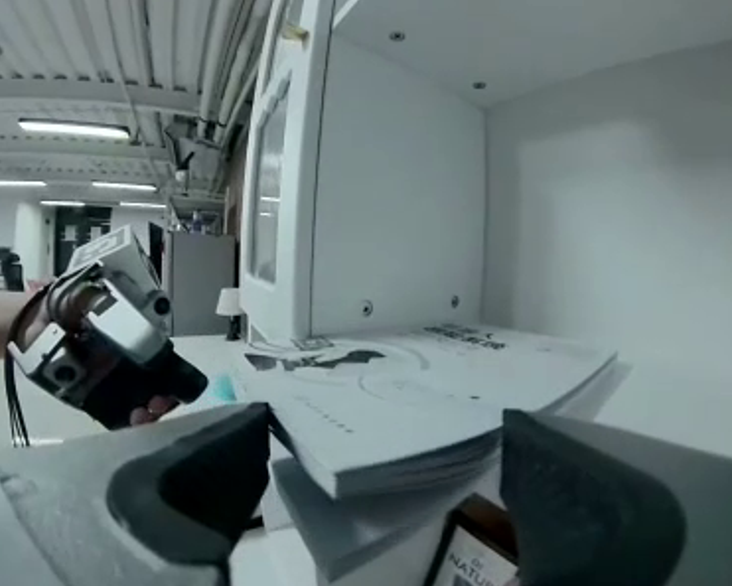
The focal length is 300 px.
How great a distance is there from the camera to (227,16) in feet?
3.374

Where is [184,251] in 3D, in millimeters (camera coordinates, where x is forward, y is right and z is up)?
(2104, -1395, 298)

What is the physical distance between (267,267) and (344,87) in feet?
0.736

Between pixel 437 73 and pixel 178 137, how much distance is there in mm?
3532

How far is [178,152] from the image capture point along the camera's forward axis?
9.537ft

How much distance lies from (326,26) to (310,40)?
0.078 feet

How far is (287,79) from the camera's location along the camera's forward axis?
1.021 ft

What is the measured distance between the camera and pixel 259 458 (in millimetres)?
81

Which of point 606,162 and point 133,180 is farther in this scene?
point 133,180

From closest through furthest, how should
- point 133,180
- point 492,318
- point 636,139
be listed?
1. point 636,139
2. point 492,318
3. point 133,180

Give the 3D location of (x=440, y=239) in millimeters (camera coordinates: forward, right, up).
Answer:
(336, 87, 62)

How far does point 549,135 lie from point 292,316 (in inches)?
13.58

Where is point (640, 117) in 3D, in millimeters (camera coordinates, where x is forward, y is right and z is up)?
(199, 272, 170)

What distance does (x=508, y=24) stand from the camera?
0.201 m

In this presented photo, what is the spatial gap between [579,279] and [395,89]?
0.935ft

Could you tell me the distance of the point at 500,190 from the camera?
350mm

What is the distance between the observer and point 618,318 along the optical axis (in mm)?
242

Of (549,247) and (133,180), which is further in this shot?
(133,180)

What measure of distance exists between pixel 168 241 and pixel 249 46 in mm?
1492

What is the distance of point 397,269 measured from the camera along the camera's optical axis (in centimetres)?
30.6

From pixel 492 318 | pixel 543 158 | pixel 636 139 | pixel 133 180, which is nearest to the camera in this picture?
pixel 636 139

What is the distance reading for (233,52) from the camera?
4.525 feet
